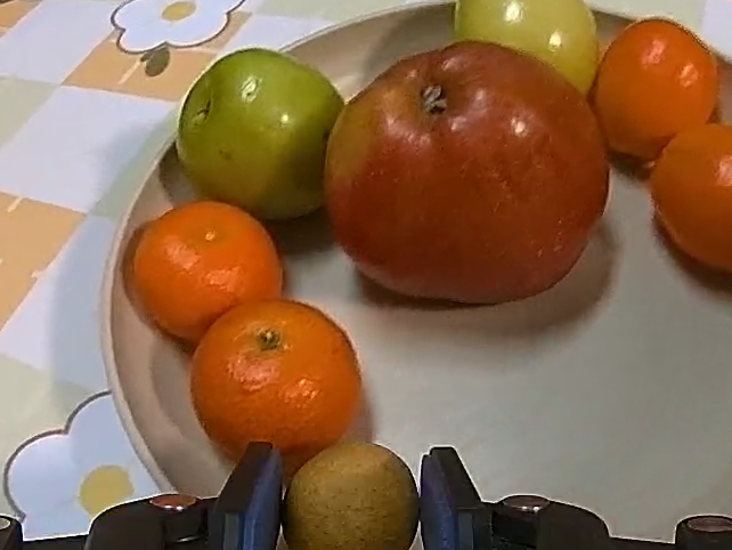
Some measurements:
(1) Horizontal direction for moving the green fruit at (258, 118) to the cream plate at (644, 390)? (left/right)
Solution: Right
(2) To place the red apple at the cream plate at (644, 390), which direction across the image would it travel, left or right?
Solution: Right
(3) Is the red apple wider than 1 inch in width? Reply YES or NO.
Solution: YES
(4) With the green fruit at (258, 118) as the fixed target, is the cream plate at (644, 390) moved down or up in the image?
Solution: Up
